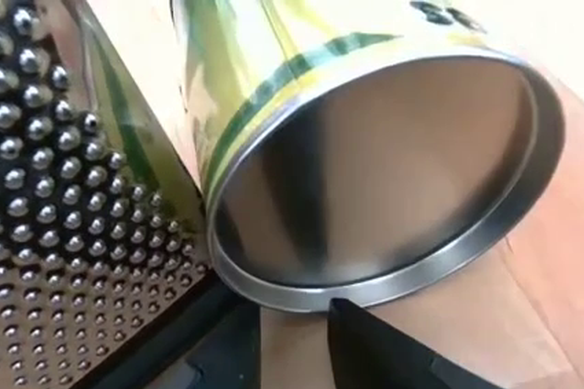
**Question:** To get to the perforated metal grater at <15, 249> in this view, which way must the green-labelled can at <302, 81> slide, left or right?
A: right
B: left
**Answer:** B: left

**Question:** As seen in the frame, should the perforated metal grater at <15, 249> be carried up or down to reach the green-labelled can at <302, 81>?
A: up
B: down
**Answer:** A: up

